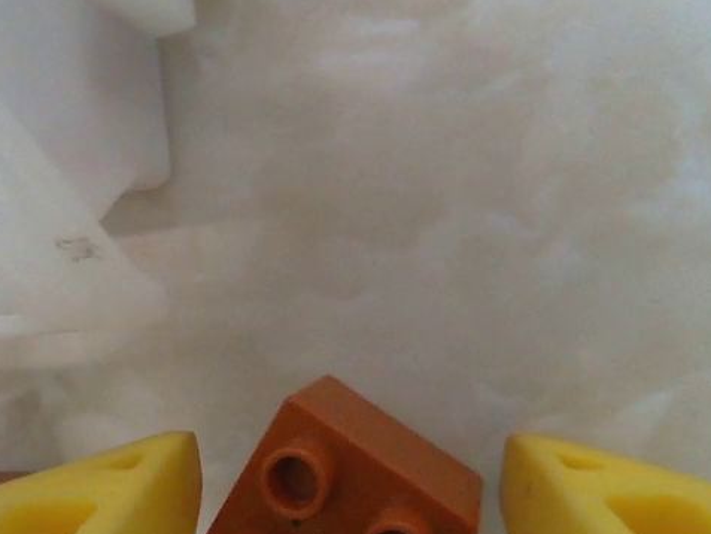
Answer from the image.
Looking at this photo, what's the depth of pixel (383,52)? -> Seen from the camera, pixel (383,52) lies at a depth of 10.1 centimetres.
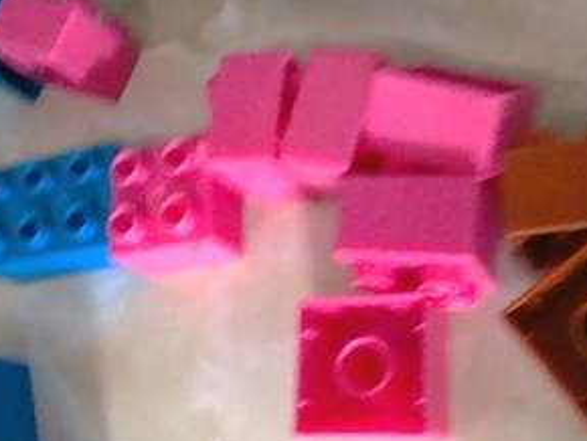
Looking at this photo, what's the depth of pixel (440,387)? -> Seen from the camera, pixel (440,387) lies at a depth of 17.8 centimetres.
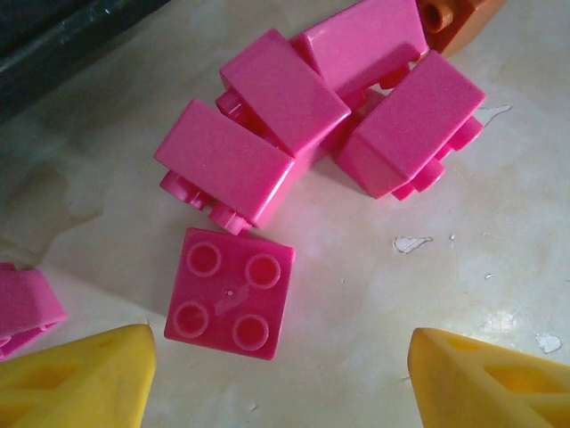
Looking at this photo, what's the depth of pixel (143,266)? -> Seen from the camera, pixel (143,266) lies at a depth of 11.7 centimetres.
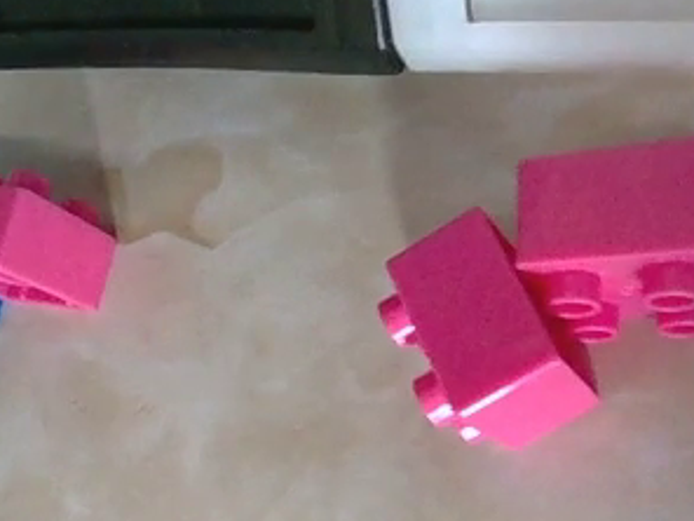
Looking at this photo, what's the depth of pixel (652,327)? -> Seen from the camera, pixel (652,327) lies at a depth of 16.6 centimetres.
